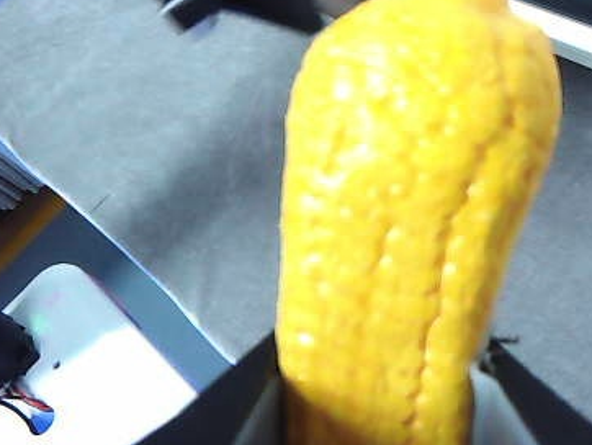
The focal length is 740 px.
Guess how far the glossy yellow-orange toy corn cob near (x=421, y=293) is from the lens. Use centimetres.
10.0 cm

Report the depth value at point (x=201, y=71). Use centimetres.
62.9 cm

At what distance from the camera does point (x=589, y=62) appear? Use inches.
16.6 in

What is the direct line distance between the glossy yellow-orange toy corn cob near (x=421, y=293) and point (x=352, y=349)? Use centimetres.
1.3 cm

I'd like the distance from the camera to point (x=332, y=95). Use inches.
3.8 in

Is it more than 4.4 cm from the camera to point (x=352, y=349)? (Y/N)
Y

